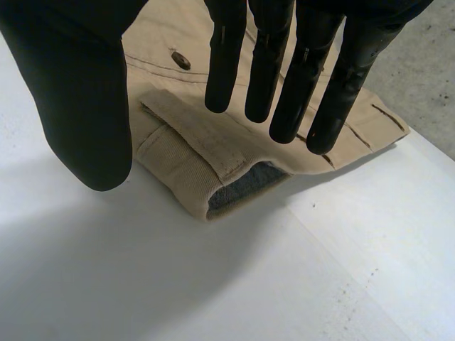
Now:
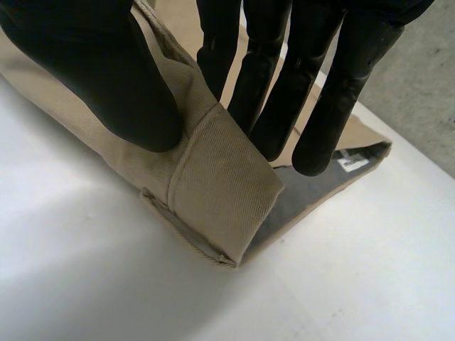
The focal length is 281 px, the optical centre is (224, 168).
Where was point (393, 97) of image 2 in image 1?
[386, 75]
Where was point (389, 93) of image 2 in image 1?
[381, 71]
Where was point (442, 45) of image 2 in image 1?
[434, 21]
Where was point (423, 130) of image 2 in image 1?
[415, 107]
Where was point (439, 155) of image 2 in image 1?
[431, 131]
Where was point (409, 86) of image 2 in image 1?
[402, 63]
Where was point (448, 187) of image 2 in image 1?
[441, 161]
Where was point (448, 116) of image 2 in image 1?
[439, 92]
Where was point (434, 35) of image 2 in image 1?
[426, 12]
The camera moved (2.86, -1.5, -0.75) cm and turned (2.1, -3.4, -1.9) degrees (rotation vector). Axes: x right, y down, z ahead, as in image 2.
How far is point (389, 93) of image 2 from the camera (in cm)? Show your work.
Match in image 1: (381, 71)
Lens distortion: small
Corrected for the turn = (381, 71) rotated by (-2.1, 3.4, 1.9) degrees = (405, 85)
Shift in x = 405 − 389 = 16 px
Pixels from centre = 405 − 224 = 181 px
Depth = (focal length × move right − pixels from centre × move ahead) ÷ shift = (281 × 2.86 − 181 × (-0.75)) ÷ 16 = (803.66 − (-135.75)) ÷ 16 = 939.41 ÷ 16 = 58.7 cm
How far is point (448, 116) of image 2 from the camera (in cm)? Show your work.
Match in image 1: (439, 92)
Lens distortion: small
Corrected for the turn = (439, 92) rotated by (-2.1, 3.4, 1.9) degrees = (467, 107)
Shift in x = 467 − 448 = 19 px
Pixels from centre = 467 − 224 = 243 px
Depth = (focal length × move right − pixels from centre × move ahead) ÷ shift = (281 × 2.86 − 243 × (-0.75)) ÷ 19 = (803.66 − (-182.25)) ÷ 19 = 985.91 ÷ 19 = 51.9 cm
